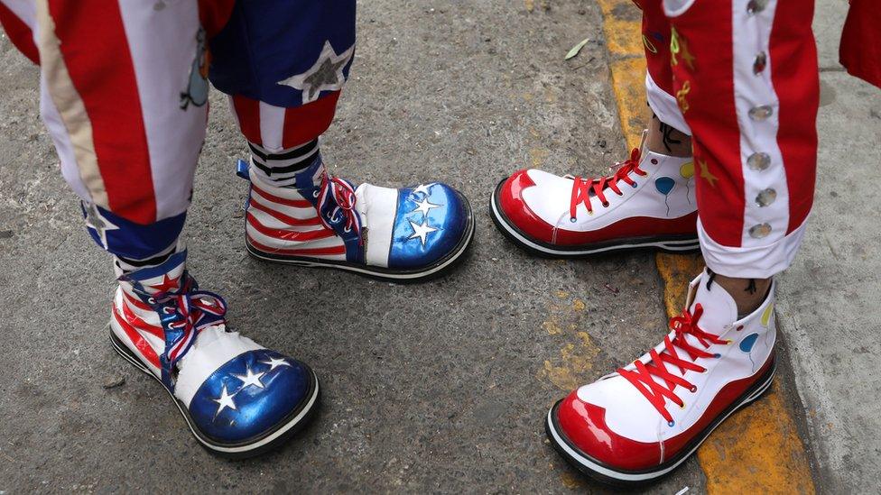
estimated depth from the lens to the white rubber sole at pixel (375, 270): 173.1 cm
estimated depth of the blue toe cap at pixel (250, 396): 151.2 cm
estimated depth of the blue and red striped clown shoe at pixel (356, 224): 170.0 cm
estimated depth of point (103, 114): 119.9 cm
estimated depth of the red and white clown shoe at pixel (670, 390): 150.5 cm
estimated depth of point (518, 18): 221.6 cm
